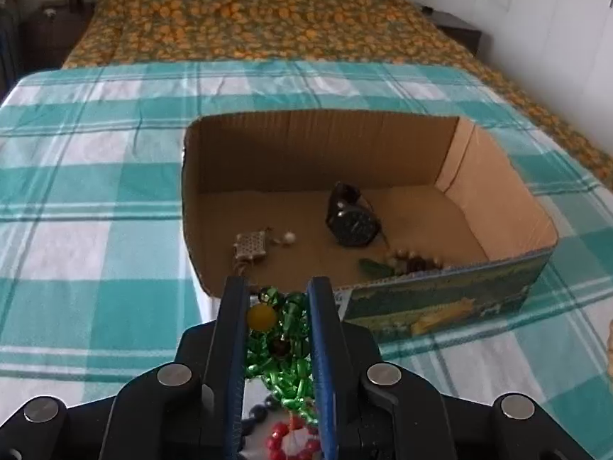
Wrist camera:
Query: Please report the distance between the lens and the small charm near (251, 244). In centimeters, please.
Result: 37.6
Query: Would a ruler show the dark watch near (351, 223) as wider than 9 cm? Answer yes or no.
Result: No.
Query: If I drew a straight line from the small charm near (251, 244) to the cardboard box near (506, 197), how long would it be in centimeters?
Result: 24.7
Query: Which is the more faraway one, the dark watch near (351, 223) or the orange quilt near (279, 14)?
Result: orange quilt
Query: Measure the dark watch near (351, 223) to the orange quilt near (279, 14), straight line. In centimeters, please.
Result: 181.9
Query: Compute the depth of the cardboard box near (506, 197) in camera coordinates. In centimeters, please.
Result: 38.2
Query: So how long's the dark watch near (351, 223) in centimeters?
Result: 6.1
